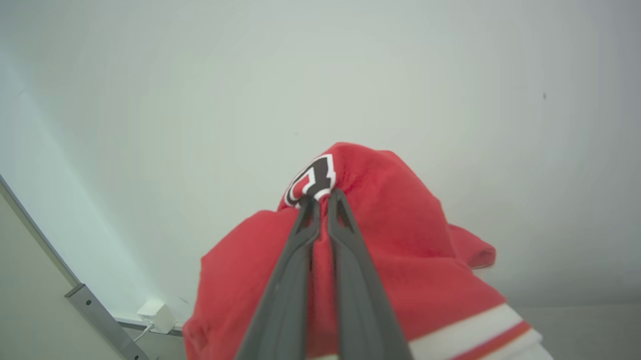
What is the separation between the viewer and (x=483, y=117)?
337 millimetres

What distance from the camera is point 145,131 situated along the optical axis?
1.617 feet

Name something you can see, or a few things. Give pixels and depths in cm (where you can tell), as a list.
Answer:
- small white box (156, 315): 72.6 cm
- black-and-white emblem (313, 180)
- metal rail (94, 309): 58.2 cm
- white hem band (470, 328)
- red jersey (400, 260)

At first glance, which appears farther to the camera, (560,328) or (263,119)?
(263,119)

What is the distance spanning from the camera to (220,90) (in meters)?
0.418

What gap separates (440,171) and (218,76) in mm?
399

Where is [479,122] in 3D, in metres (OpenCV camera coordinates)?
(0.225, -0.097, 0.340)

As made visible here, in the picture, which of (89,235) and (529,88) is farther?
(89,235)

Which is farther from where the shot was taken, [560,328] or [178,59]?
[178,59]

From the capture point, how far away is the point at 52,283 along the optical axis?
20.28 inches

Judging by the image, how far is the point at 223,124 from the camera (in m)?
0.443

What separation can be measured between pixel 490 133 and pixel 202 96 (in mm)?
472

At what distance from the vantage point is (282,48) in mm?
367

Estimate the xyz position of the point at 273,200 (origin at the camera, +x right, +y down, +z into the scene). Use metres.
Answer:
(-0.096, 0.019, 0.484)

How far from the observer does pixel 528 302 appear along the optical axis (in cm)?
43.1

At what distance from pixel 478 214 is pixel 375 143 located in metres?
0.206

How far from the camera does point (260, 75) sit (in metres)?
0.392

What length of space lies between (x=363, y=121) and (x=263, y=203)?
25.5 cm
